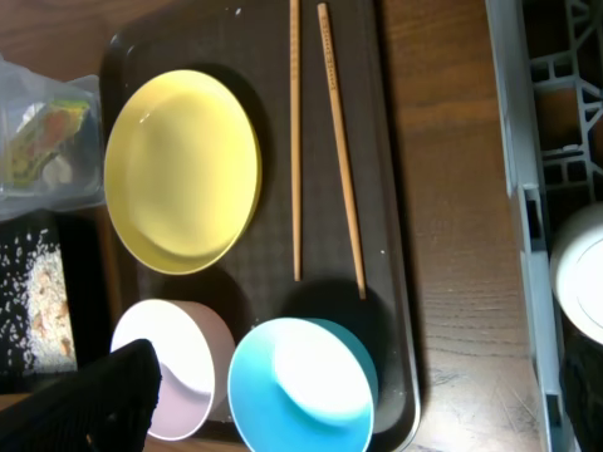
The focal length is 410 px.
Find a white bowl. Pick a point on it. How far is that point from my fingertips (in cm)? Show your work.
Where the fingertips would meet: at (350, 373), depth ≈ 9.5 cm
White bowl: at (186, 332), depth ≈ 37.3 cm
Forward = object depth - fingertip depth = 37.3 - 9.5 = 27.8 cm
Right of the fingertips ≈ -15.2 cm
Down from the fingertips ≈ 6.4 cm
Distance = √(forward² + right² + down²) = √(27.8² + (-15.2)² + 6.4²) = 32.3 cm
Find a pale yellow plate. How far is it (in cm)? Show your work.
Location: (184, 156)
Edges: (183, 70), (183, 273)
Span in pixels = 273 - 70 = 203 px
True span ≈ 18.3 cm
Distance from the camera = focal length × true span / span in pixels = 410 × 18.3 / 203 = 37.0 cm
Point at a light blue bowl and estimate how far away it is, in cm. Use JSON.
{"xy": [303, 377], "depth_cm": 34.2}
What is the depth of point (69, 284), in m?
0.399
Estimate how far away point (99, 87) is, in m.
0.421
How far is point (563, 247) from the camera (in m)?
0.185
